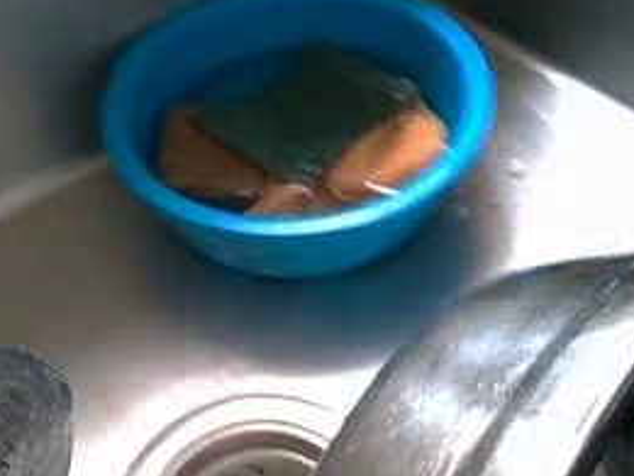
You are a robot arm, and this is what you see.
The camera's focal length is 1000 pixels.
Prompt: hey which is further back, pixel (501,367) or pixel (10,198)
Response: pixel (10,198)

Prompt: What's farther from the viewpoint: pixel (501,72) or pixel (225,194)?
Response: pixel (501,72)

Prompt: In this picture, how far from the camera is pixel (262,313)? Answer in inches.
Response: about 15.8 inches

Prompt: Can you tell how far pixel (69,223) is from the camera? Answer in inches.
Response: about 17.3 inches

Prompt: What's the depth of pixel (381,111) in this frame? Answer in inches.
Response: about 17.4 inches

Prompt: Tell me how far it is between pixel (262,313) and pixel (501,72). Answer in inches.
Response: about 7.0 inches

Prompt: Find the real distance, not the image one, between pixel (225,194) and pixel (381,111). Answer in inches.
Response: about 3.2 inches

